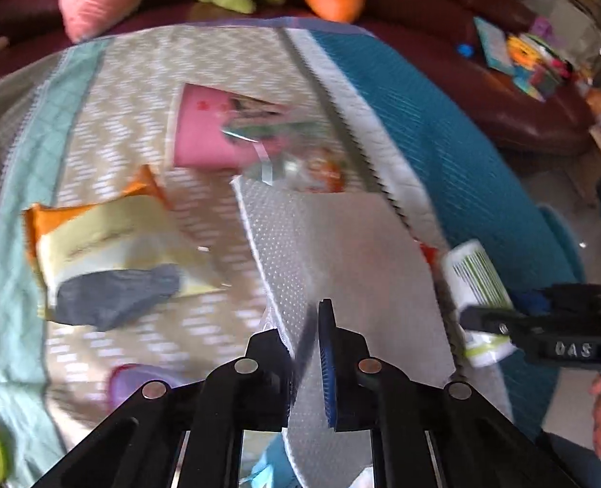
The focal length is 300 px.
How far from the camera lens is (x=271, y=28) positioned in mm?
407

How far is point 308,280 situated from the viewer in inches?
4.90

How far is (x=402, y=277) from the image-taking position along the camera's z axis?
0.571ft

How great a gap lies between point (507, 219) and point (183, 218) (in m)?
0.35

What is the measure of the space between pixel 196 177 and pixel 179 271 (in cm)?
9.6

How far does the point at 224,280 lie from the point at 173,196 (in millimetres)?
81

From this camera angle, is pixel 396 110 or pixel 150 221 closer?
pixel 150 221

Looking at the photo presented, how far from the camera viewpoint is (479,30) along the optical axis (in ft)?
2.98

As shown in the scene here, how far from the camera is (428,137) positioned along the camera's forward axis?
0.33 metres

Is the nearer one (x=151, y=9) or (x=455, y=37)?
(x=151, y=9)

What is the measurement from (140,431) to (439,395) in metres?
0.08

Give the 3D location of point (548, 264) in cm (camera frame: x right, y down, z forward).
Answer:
(32.8, 3.0, 28.6)

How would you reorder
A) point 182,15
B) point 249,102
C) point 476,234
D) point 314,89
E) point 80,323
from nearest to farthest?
1. point 80,323
2. point 249,102
3. point 476,234
4. point 314,89
5. point 182,15

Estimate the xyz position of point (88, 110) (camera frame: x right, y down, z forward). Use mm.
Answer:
(-236, -146, 239)

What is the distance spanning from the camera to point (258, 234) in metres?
0.12

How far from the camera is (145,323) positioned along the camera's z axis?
162mm

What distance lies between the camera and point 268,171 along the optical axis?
0.618 feet

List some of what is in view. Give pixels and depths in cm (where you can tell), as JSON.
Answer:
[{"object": "pink paper cup", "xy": [207, 131], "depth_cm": 18.3}, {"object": "orange candy wrapper", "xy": [317, 170]}, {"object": "purple lid", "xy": [135, 380]}, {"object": "white dimpled paper towel", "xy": [351, 261], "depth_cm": 14.9}, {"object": "yellow-orange snack bag", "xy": [111, 241], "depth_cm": 13.5}]
